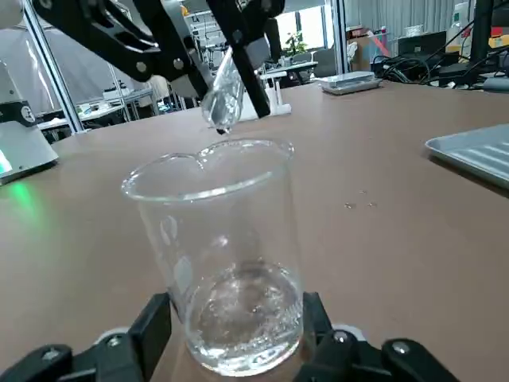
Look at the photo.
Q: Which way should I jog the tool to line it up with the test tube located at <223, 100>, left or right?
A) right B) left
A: B)
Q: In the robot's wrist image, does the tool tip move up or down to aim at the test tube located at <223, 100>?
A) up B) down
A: A)
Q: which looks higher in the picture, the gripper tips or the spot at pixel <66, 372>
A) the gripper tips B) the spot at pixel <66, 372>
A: A)
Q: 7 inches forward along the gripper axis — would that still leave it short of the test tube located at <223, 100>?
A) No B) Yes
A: A)
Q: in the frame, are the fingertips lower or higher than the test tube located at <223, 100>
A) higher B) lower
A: B)
